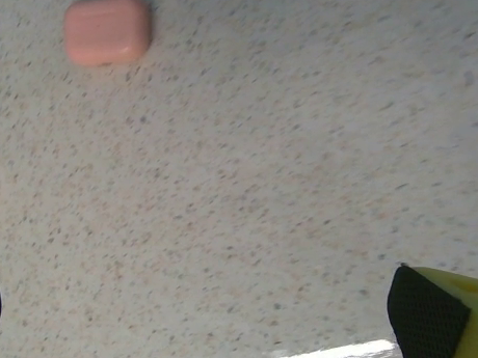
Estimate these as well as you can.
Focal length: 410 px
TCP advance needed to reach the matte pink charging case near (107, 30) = 20 cm.
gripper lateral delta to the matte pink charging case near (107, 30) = Left: 5 cm.
